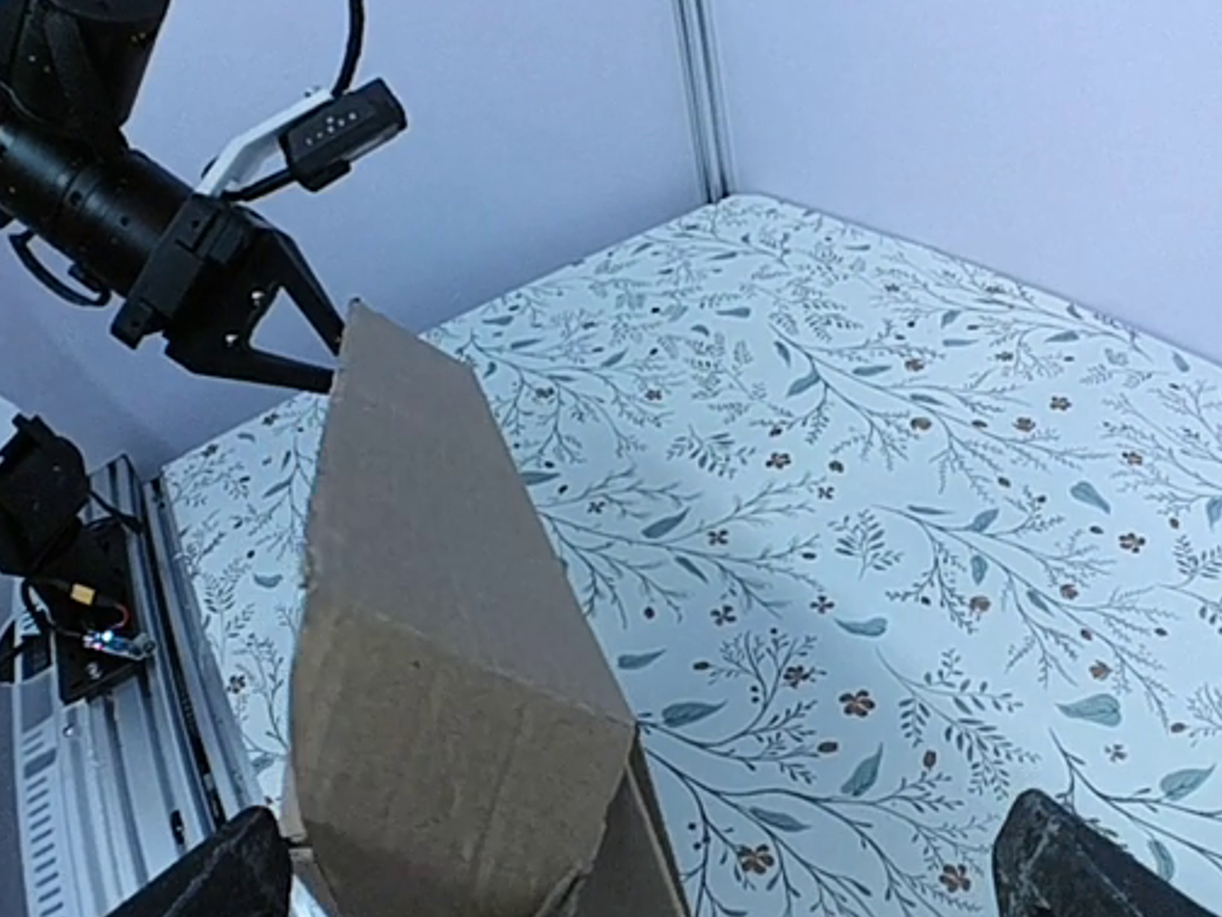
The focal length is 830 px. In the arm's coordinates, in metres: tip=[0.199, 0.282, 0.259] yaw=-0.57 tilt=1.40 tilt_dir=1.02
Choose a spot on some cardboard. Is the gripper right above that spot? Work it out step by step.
Cardboard: at (474, 826)
Where the gripper would land: below the image
Error right in the image: about -0.023 m
Error up in the image: about 0.008 m
Image right, in the arm's axes = (cos(yaw), sin(yaw)) = (cos(-0.57), sin(-0.57)) = (0.842, -0.540)
Image up, in the arm's axes = (-sin(yaw), cos(yaw)) = (0.540, 0.842)
Move = error right * image right + error up * image up = -0.023 * (0.842, -0.540) + 0.008 * (0.540, 0.842) = (-0.015, 0.019) m
Goal = tip + move = (0.199, 0.282) + (-0.015, 0.019) = (0.184, 0.301) m
Length of the move = sqrt((-0.015)^2 + 0.019^2) = 0.024 m
Lined up (within 0.02 m)? 0.024 >= 0.02, so no
